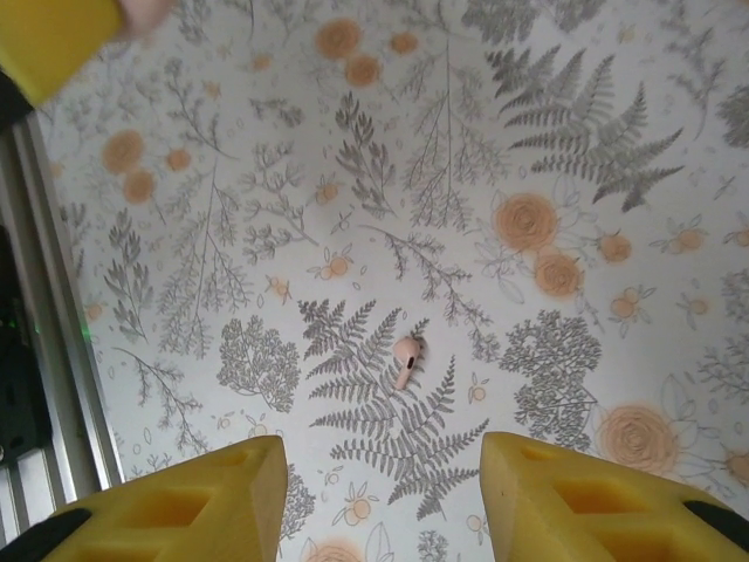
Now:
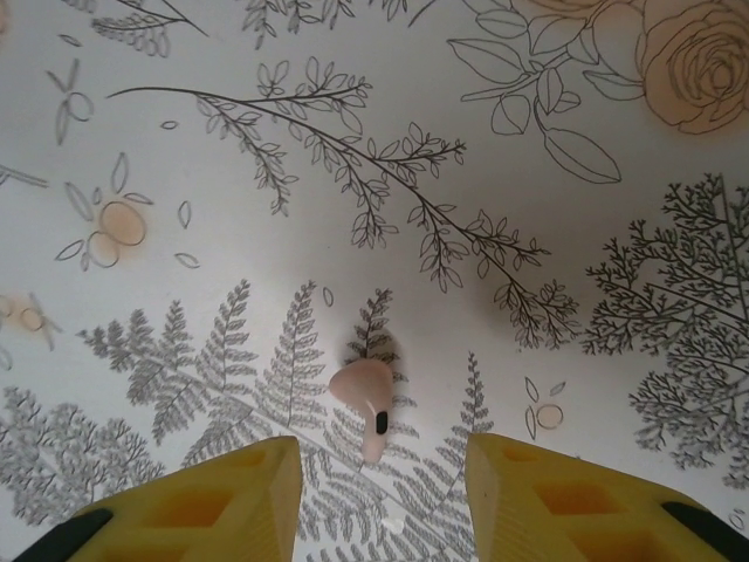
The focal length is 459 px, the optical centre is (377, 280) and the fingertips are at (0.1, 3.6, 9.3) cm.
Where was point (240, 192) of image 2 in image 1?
[387, 268]
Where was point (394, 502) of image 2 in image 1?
[398, 420]
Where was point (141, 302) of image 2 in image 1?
[330, 296]
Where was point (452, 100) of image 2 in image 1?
[471, 260]
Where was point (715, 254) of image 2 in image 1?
[555, 340]
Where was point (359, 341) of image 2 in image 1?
[410, 336]
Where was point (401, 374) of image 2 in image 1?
[422, 356]
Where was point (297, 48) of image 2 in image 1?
[425, 230]
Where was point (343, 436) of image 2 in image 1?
[388, 378]
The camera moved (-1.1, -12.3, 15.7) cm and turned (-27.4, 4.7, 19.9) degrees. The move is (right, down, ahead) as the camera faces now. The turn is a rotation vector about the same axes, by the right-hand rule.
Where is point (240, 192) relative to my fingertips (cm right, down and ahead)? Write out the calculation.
Same point in image 1: (387, 268)
Lens distortion: small
Without the rotation = (387, 268) rotated by (27.4, -4.7, -19.9) degrees = (301, 35)
Parallax in y = 35 − 192 = -157 px
Pixels from centre = 35 − 280 = -245 px
Depth = (focal length × move down − pixels from centre × move ahead) / parallax = (459 × (-12.3) − (-245) × 15.7) / (-157) = (-5645.7 − (-3846.5)) / (-157) = -1799.2 / (-157) = 11.5 cm
Right of the camera = (x − centre x) × depth / focal length = (240 − 377) × 11.5 / 459 = -3.4 cm
Down from the camera = (y − centre y) × depth / focal length = (192 − 280) × 11.5 / 459 = -2.2 cm
From the fingertips = (right, down, depth) − fingertips = (-3.4, -2.2, 11.5) − (0.1, 3.6, 9.3) = (-3.5, -5.8, 2.2) cm
Would closing now pinch that exact spot? no
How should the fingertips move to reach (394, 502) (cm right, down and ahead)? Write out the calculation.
Same point in image 1: (398, 420)
Lens distortion: small
Without the rotation = (398, 420) rotated by (27.4, -4.7, -19.9) degrees = (368, 191)
Parallax in y = 191 − 502 = -311 px
Pixels from centre = 191 − 280 = -89 px
Depth = (focal length × move down − pixels from centre × move ahead) / parallax = (459 × (-12.3) − (-89) × 15.7) / (-311) = (-5645.7 − (-1397.3)) / (-311) = -4248.4 / (-311) = 13.7 cm
Right of the camera = (x − centre x) × depth / focal length = (394 − 377) × 13.7 / 459 = 0.5 cm
Down from the camera = (y − centre y) × depth / focal length = (502 − 280) × 13.7 / 459 = 6.6 cm
From the fingertips = (right, down, depth) − fingertips = (0.5, 6.6, 13.7) − (0.1, 3.6, 9.3) = (0.4, 3.0, 4.4) cm
Would closing now pinch that exact spot? no
